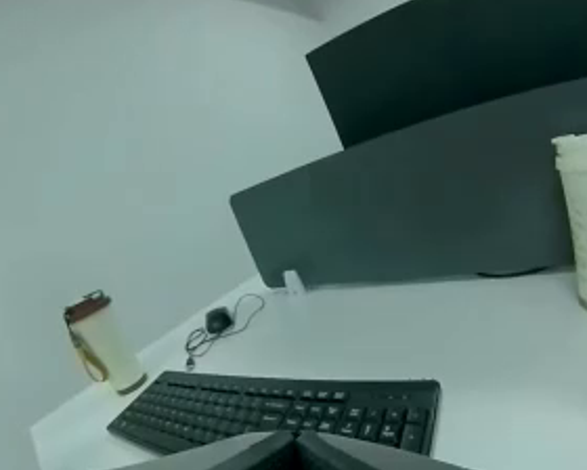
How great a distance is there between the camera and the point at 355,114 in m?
0.603

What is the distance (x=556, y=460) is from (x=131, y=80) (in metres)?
1.943

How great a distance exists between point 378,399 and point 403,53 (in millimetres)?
542

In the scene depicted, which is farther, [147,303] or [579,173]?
[147,303]

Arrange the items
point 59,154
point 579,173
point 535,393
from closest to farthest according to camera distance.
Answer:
point 535,393, point 579,173, point 59,154

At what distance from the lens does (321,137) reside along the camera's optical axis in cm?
259.1

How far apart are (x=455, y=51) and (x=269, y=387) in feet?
1.898

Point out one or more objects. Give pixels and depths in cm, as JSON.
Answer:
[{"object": "keyboard", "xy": [279, 412], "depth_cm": 30.0}]

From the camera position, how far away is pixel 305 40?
281.5 centimetres

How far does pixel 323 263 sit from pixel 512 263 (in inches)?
13.44

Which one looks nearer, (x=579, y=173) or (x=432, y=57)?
(x=579, y=173)

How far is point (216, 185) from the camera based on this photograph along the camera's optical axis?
173.9cm

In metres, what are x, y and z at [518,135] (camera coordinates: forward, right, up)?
(0.346, 0.282, 0.134)

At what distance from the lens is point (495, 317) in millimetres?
345

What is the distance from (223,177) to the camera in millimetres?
1784

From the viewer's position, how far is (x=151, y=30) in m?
1.643

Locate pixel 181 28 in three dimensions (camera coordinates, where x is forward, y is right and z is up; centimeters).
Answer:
(180.4, -70.5, 131.4)

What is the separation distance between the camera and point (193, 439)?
11.86 inches
